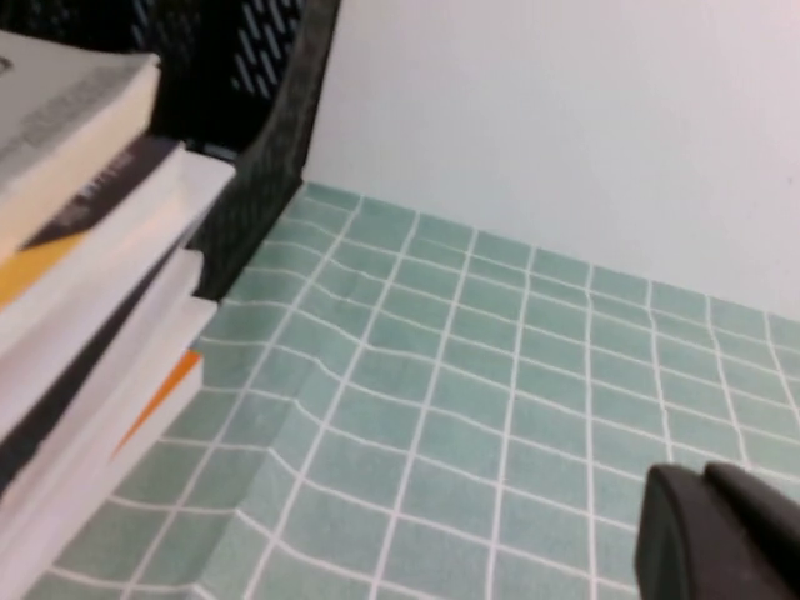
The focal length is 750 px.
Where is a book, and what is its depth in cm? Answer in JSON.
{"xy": [120, 200], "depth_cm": 25.8}
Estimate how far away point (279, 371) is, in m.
0.402
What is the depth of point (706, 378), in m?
0.514
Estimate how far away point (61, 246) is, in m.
0.225
